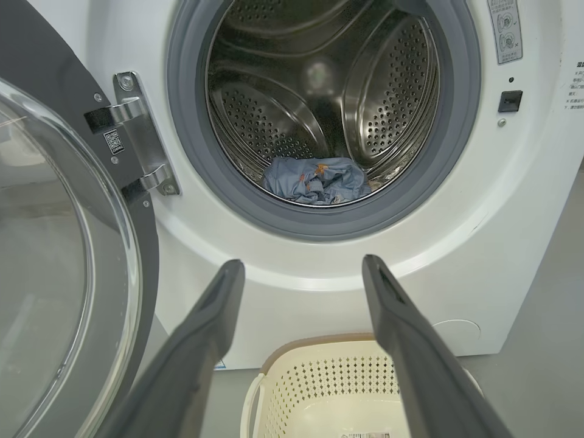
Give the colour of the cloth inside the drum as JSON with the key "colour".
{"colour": "blue"}
Give the depth of pixel (544, 212) relative to the camera. Answer in centimeters. Just the number.
33.5
Quick sanity check: the cream basket at (319, 390) more than 20 centimetres out from the camera? (Y/N)
Y
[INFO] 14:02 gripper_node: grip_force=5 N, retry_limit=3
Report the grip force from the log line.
The grip force is 5 N.
Could you estimate how far the white washing machine at (507, 243) is from the camera in centimeters? Just the number.
36.1
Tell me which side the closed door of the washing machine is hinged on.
The washing machine's door is actually open, and it is hinged on the left.
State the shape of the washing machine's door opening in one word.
Round
